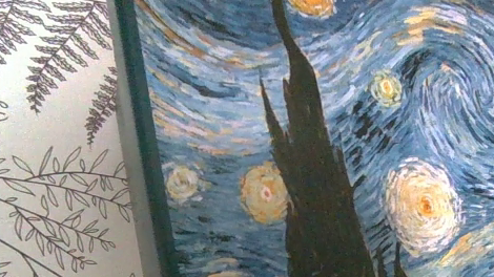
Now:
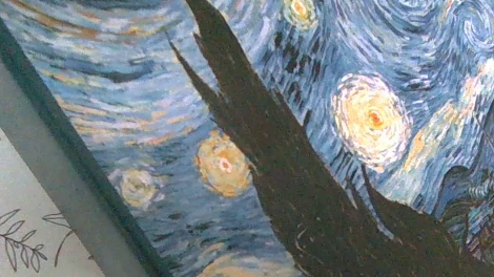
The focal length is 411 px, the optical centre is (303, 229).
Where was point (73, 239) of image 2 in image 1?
out of view
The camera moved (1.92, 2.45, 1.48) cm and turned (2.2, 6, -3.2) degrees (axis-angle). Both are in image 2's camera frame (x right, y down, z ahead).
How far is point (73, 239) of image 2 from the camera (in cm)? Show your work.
Match in image 1: out of view, so can't triangulate
Depth by eye ≈ 12.5 cm
